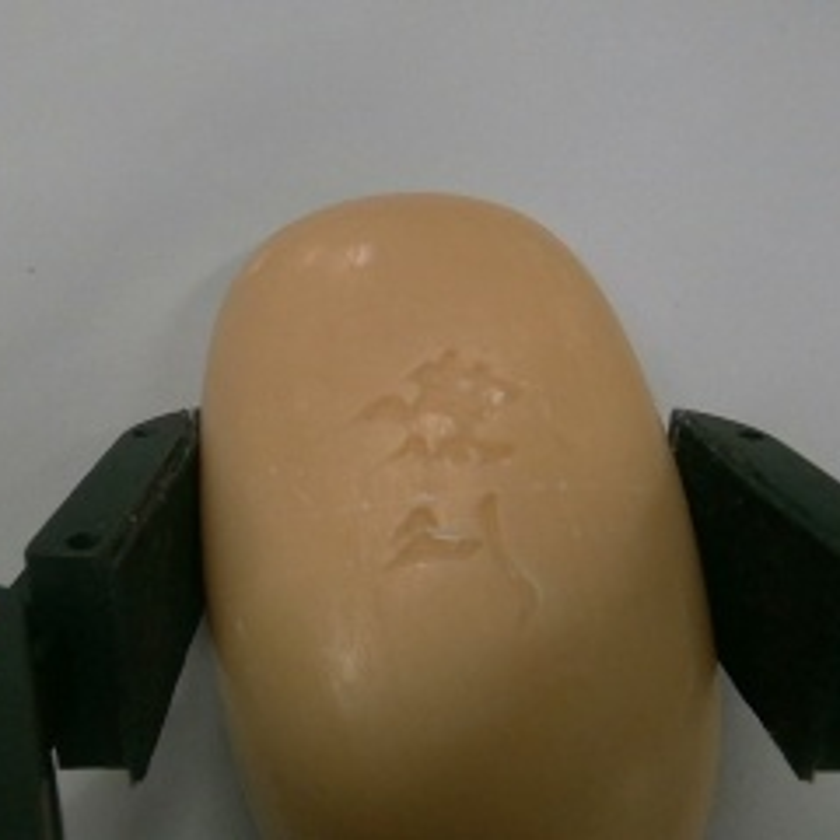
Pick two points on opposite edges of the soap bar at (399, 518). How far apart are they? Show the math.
True span ≈ 5.3 cm
Edge pixels: (204, 518), (687, 518)
Span in pixels = 687 - 204 = 483 px
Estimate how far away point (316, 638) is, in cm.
7.2
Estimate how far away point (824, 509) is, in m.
0.071
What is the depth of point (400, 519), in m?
0.075
